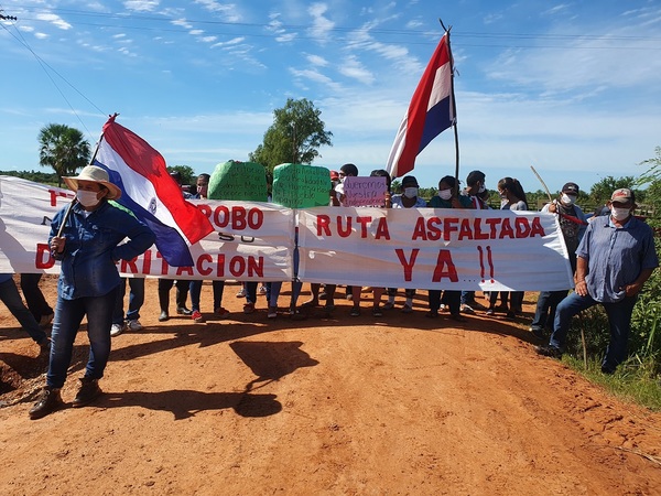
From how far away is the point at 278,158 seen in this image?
46.2 m

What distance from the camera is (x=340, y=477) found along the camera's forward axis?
3266mm

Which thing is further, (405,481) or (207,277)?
(207,277)

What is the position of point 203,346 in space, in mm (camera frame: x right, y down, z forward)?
(-1593, 1235, 5699)

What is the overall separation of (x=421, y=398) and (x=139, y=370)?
3.12m

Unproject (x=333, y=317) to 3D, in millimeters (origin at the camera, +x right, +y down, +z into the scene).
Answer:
(42, 1055, 6863)

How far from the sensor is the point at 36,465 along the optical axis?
11.2 feet

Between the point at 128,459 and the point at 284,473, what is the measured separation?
4.03ft

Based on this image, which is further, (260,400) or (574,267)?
(574,267)

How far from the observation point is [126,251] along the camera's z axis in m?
4.35

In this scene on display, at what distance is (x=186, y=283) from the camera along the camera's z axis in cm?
739

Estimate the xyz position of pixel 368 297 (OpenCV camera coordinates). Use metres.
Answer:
(0.74, 0.95, 8.80)

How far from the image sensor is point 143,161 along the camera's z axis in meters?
5.27

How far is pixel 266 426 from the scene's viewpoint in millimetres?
3896

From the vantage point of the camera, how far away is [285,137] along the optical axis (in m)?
50.3

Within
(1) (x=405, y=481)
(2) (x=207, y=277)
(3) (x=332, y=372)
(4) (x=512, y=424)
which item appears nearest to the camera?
(1) (x=405, y=481)

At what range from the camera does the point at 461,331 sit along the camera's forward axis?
20.6 ft

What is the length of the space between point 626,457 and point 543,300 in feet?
10.4

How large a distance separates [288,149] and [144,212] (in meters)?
42.6

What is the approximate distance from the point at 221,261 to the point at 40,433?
334 cm

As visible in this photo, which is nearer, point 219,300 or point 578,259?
point 578,259

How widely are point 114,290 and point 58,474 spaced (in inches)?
66.1

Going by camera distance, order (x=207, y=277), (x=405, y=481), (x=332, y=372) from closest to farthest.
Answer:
(x=405, y=481), (x=332, y=372), (x=207, y=277)
